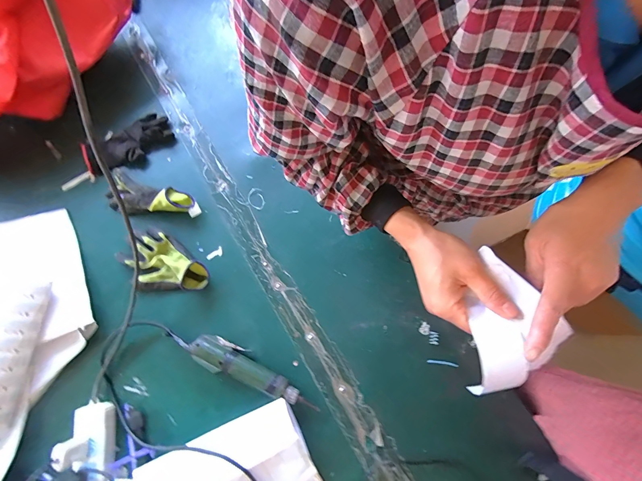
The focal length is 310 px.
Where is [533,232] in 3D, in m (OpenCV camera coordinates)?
(0.207, -0.008, 0.307)

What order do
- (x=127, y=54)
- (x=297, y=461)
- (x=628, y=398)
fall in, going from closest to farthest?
(x=628, y=398) → (x=297, y=461) → (x=127, y=54)

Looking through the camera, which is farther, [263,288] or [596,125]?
[263,288]

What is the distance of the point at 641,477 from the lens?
0.352m

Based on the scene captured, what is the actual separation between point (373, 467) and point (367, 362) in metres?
0.169

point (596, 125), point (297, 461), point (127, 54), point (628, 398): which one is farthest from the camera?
point (127, 54)

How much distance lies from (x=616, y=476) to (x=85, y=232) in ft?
3.164

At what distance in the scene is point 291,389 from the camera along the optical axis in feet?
1.809

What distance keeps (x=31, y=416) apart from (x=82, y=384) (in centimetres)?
8.7

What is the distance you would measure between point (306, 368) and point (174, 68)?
2.522ft

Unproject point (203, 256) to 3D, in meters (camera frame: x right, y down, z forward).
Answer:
(-0.243, 0.034, 0.649)

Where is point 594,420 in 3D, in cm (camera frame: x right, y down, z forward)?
(38.1, 25.1, 43.7)

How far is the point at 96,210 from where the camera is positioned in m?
0.689

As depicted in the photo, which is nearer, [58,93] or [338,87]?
[338,87]

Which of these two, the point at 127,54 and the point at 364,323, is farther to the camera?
the point at 127,54

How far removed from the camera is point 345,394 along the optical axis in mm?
574

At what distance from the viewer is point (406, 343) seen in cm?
59.8

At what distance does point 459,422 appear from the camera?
55.7 cm

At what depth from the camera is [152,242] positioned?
632 millimetres

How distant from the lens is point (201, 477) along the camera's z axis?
518 mm

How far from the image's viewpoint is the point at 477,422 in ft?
1.822

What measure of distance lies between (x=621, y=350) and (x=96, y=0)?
5.156 feet

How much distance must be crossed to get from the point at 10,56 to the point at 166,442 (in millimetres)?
791
